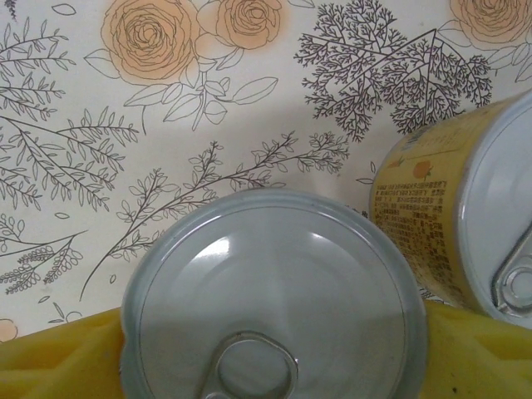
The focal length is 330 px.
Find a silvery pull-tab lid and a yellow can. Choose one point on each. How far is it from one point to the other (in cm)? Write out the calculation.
Silvery pull-tab lid: at (270, 278), depth: about 7.6 cm
Yellow can: at (451, 190), depth: about 8.2 cm
Offset across the image: about 5.1 cm
Depth offset = 8.2 - 7.6 = 0.6 cm
Total distance = sqrt(offset across the image^2 + depth offset^2) = sqrt(5.1^2 + 0.6^2) = 5.1 cm
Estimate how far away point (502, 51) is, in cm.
13.9
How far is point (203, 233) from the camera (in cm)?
7.6
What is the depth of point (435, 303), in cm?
8.5
